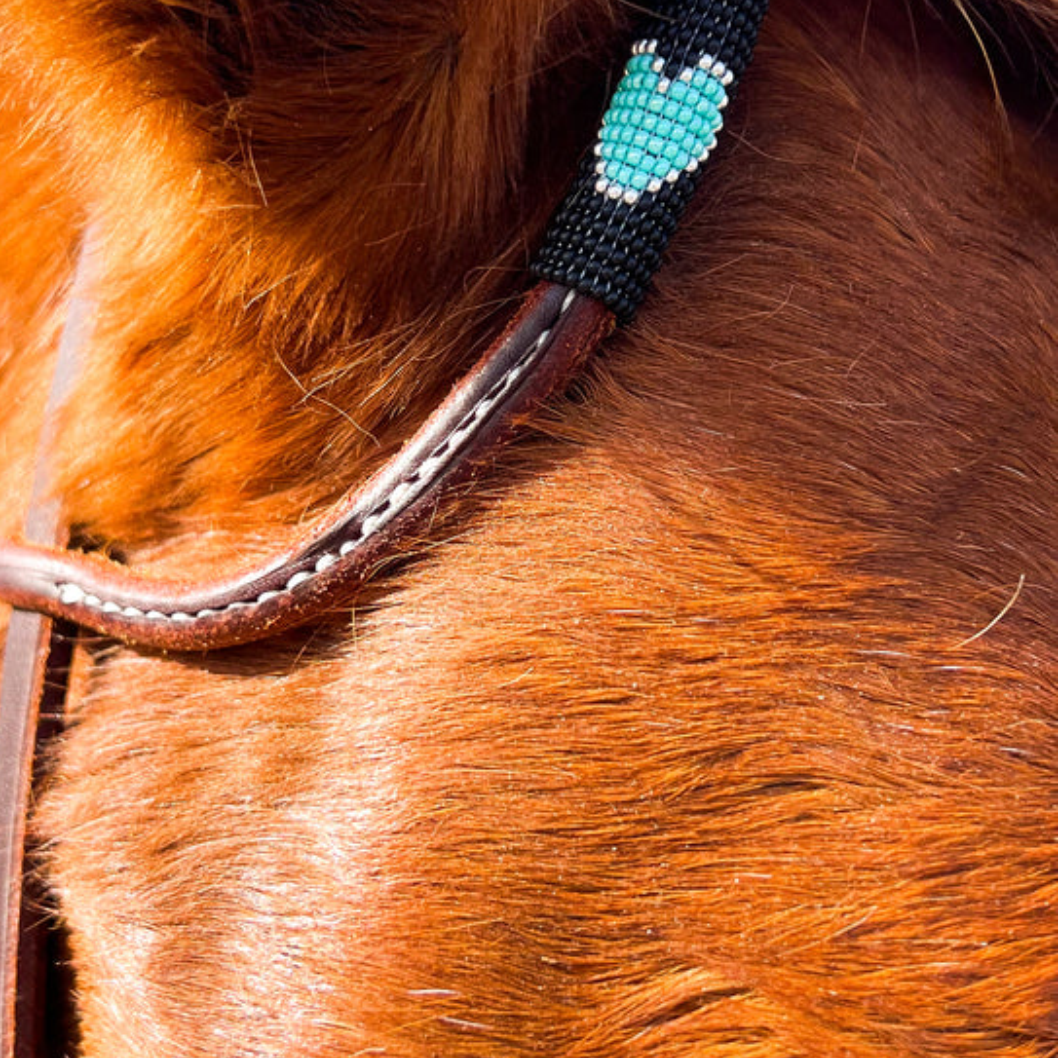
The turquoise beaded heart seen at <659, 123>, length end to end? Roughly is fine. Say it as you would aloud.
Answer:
two centimetres
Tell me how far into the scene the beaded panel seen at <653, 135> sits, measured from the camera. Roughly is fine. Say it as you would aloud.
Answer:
twenty-one centimetres
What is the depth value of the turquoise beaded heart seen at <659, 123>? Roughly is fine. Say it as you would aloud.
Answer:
twenty-one centimetres
